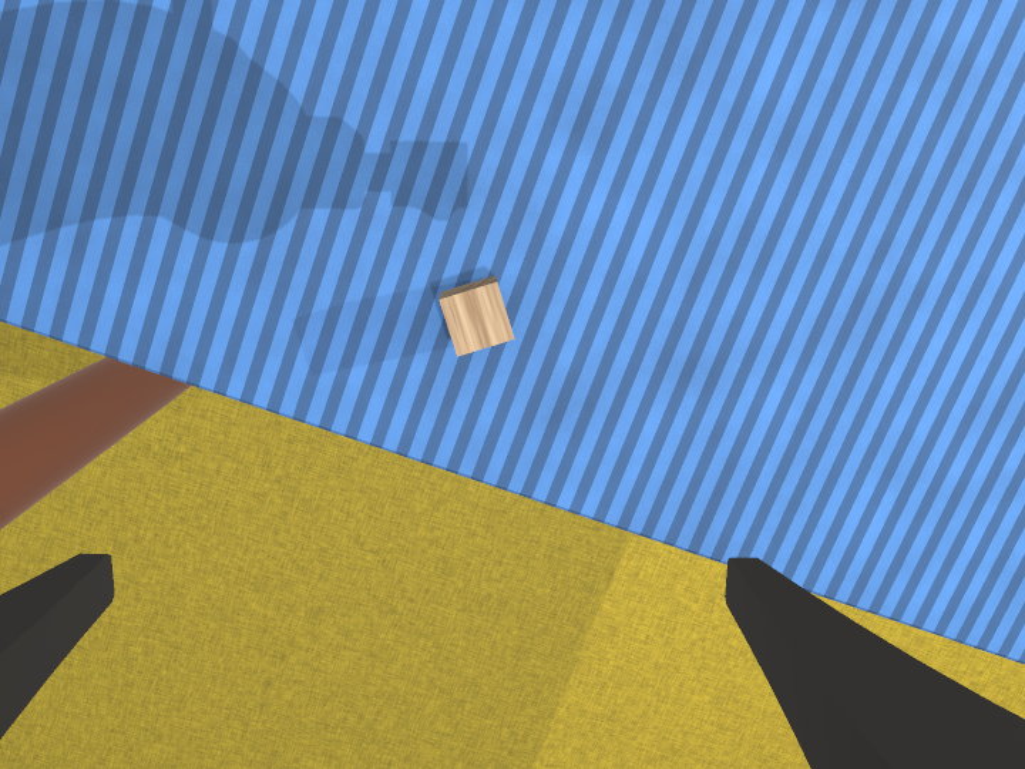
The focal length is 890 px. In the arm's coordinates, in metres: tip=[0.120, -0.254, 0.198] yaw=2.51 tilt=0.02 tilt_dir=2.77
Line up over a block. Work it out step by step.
Block: at (476, 315)
Where the gripper would land: (450, 325)
Gap right in the image ≈ 0.013 m
Gap up in the image ≈ 0.004 m
Image right, in the arm's axes = (cos(yaw), sin(yaw)) = (cos(2.51), sin(2.51)) = (-0.807, 0.590)
Image up, in the arm's axes = (-sin(yaw), cos(yaw)) = (-0.590, -0.807)
Move = gap right × image right + gap up × image up = 0.013 × (-0.807, 0.590) + 0.004 × (-0.590, -0.807) = (-0.013, 0.004) m
Goal = tip + move = (0.120, -0.254) + (-0.013, 0.004) = (0.107, -0.250) m
Distance to move = √((-0.013)² + 0.004²) = 0.014 m
Already lined up (within 0.02 m)? 0.014 < 0.02, so yes
